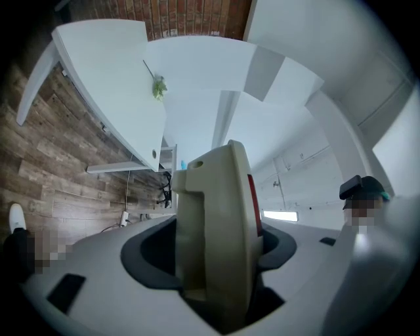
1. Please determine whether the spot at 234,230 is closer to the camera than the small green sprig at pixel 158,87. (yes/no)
yes
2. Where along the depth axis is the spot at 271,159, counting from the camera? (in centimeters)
161.3 cm
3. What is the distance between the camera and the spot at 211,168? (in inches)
3.4 in
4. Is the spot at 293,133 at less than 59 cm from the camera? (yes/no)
no
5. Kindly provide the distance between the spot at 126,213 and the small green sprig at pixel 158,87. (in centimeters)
119.8 cm
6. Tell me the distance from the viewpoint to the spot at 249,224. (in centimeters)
6.2 cm
